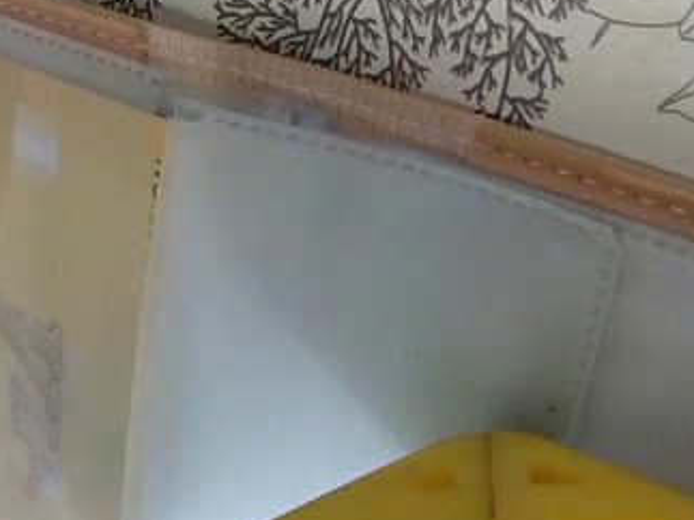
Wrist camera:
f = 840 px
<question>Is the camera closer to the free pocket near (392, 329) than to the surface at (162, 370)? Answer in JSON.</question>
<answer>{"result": true}</answer>
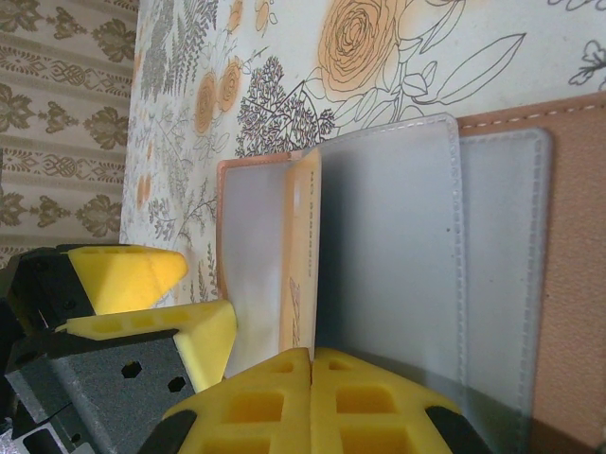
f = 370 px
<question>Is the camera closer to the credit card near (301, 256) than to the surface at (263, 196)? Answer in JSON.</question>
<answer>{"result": true}</answer>
